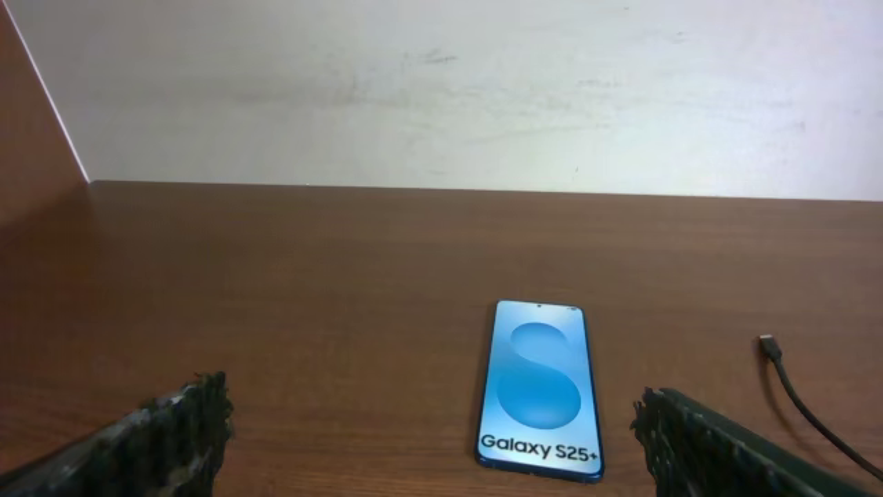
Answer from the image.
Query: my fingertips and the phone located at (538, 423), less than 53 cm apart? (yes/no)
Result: Yes.
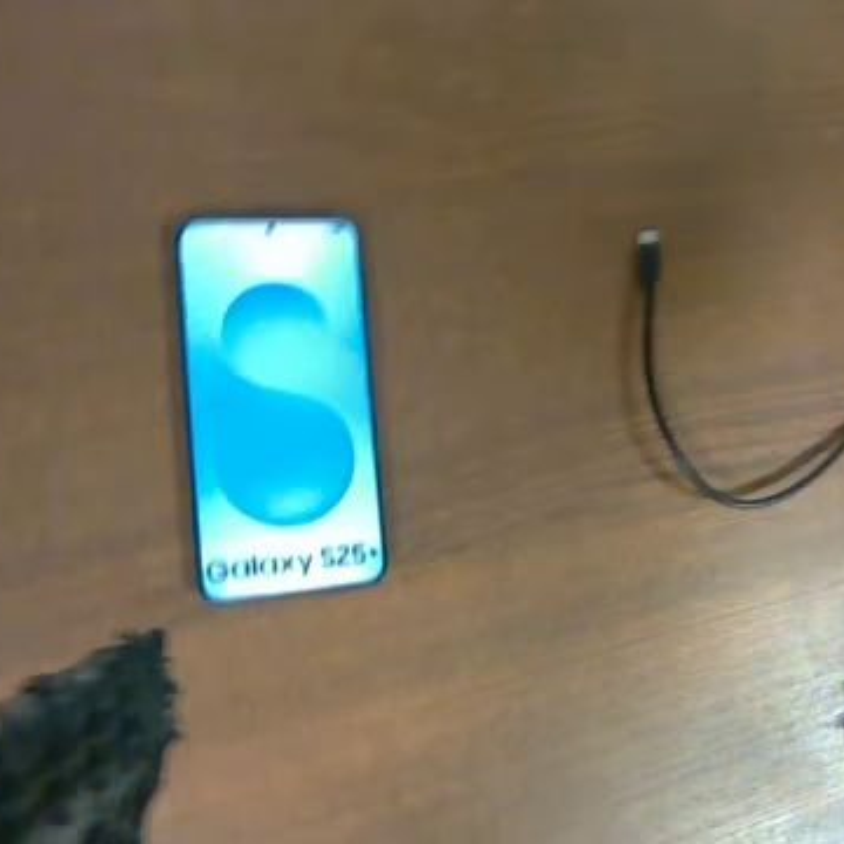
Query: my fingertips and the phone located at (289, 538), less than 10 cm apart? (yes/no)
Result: No.
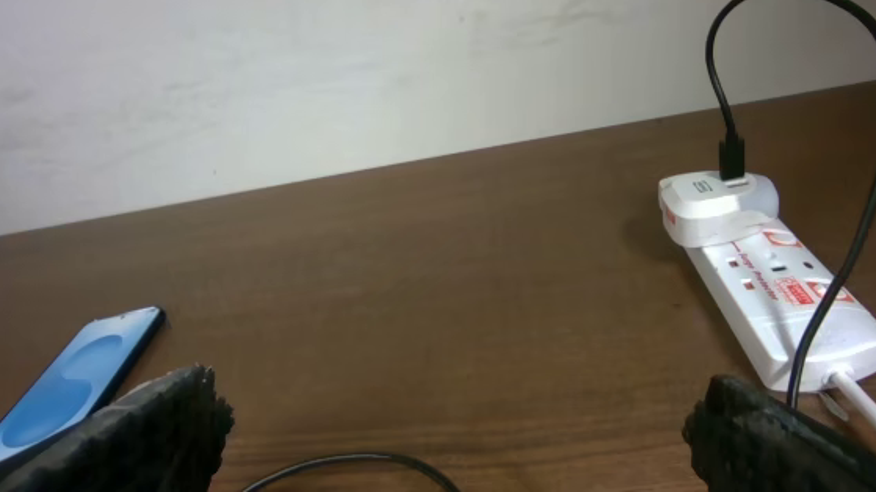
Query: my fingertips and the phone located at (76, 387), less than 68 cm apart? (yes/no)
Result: Yes.
